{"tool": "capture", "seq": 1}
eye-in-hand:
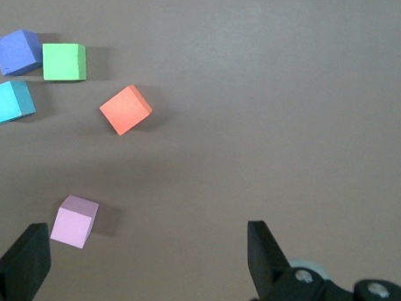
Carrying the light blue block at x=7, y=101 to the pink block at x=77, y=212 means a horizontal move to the right in the frame.
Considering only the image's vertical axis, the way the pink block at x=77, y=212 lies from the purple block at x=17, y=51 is down.
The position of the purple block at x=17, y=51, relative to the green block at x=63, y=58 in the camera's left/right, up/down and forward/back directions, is 0.078 m left, 0.012 m up and 0.002 m forward.
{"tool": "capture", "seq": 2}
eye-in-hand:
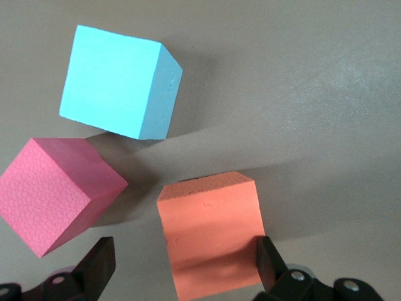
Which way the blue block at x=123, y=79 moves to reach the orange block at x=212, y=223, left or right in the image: right.
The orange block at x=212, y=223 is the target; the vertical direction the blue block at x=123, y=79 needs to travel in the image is down.
